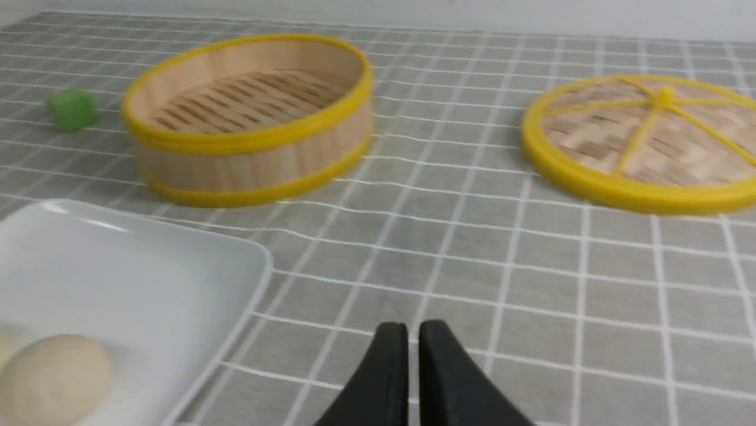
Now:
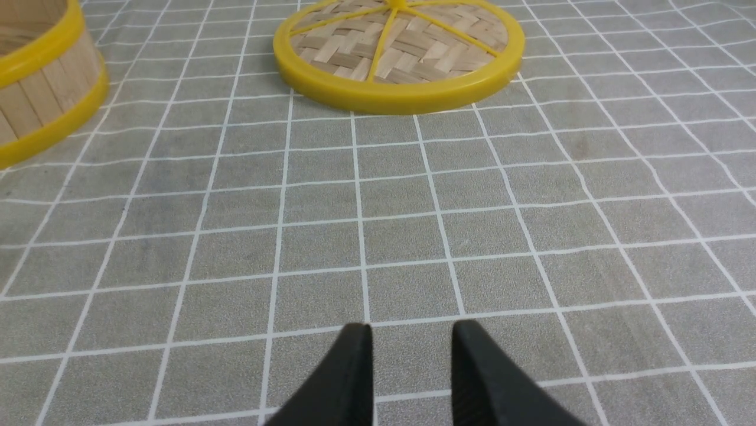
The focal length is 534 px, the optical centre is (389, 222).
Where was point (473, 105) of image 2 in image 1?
[723, 216]
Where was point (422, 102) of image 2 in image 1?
[667, 205]
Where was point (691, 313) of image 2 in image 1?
out of view
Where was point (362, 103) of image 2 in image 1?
[601, 195]
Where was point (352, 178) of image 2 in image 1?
[577, 272]
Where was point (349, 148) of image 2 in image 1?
[579, 239]
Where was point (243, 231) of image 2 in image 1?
[466, 301]
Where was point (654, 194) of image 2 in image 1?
out of view
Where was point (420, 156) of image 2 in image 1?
[653, 262]
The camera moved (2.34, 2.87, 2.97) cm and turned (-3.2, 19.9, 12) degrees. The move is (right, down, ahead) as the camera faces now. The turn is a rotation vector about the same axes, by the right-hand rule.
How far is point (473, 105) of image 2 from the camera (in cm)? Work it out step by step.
Match in image 1: (723, 216)
Lens distortion: small
Without the rotation = (723, 216) rotated by (3.2, -19.9, -12) degrees = (496, 146)
Shift in y = 146 − 105 = 41 px
Pixels from centre = 146 − 222 = -76 px
Depth = (focal length × move down − pixels from centre × move ahead) / shift = (534 × 2.87 − (-76) × 2.97) / 41 = (1532.58 − (-225.72)) / 41 = 1758.3 / 41 = 42.9 cm
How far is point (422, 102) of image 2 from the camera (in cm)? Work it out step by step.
Match in image 1: (667, 205)
Lens distortion: small
Without the rotation = (667, 205) rotated by (3.2, -19.9, -12) degrees = (451, 145)
Shift in y = 145 − 102 = 43 px
Pixels from centre = 145 − 222 = -77 px
Depth = (focal length × move down − pixels from centre × move ahead) / shift = (534 × 2.87 − (-77) × 2.97) / 43 = (1532.58 − (-228.69)) / 43 = 1761.27 / 43 = 41.0 cm
